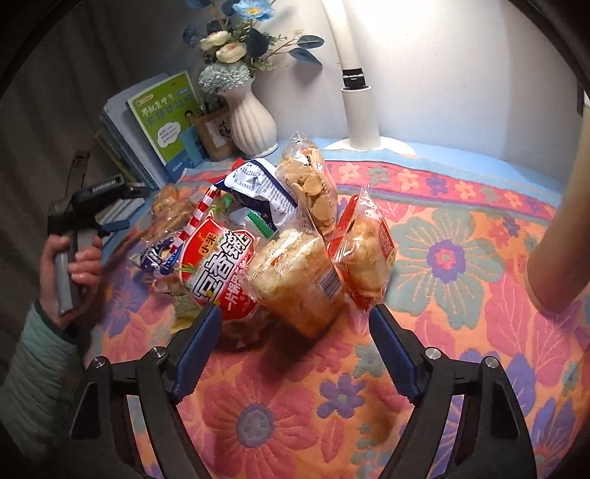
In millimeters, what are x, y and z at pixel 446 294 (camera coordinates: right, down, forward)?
(130, 41, 156)

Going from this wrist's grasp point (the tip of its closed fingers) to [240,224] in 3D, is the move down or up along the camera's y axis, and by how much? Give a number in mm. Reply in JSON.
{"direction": "up", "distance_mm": 54}

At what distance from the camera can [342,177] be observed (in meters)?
0.275

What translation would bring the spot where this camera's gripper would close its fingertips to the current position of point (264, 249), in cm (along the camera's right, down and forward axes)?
(-1.8, -3.4, 0.8)

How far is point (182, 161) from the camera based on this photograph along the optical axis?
1.662 ft

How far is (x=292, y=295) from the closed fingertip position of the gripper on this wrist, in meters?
0.009

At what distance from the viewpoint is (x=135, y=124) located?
37.7 cm

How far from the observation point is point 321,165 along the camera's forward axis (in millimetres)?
202

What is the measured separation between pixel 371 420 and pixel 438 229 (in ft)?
0.612

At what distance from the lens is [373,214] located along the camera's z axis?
0.505 ft

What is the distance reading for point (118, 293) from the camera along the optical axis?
0.275m

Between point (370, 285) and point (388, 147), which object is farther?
point (388, 147)

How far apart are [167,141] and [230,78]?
257 mm

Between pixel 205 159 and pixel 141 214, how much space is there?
229 millimetres

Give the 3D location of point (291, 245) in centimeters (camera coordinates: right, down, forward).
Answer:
(-0.1, 0.0, 13.0)

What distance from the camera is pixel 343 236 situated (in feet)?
0.486

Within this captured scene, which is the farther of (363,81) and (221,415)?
(363,81)

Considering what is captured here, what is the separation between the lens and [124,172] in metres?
0.555

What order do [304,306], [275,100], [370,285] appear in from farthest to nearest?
[275,100], [370,285], [304,306]

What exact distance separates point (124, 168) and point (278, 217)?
67.3 cm

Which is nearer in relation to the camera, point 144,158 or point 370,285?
point 370,285

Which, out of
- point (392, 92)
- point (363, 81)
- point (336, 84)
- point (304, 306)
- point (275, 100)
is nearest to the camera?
point (304, 306)

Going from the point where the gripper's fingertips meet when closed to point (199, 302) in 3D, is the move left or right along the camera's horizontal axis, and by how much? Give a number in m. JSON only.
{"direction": "left", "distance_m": 0.070}

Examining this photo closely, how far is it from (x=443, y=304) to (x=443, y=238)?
0.073 m

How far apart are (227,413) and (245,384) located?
0.103 ft

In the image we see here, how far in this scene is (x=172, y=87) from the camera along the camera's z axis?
0.399m

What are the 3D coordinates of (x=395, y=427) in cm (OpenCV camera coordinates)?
(7.0, 12.4, 10.5)
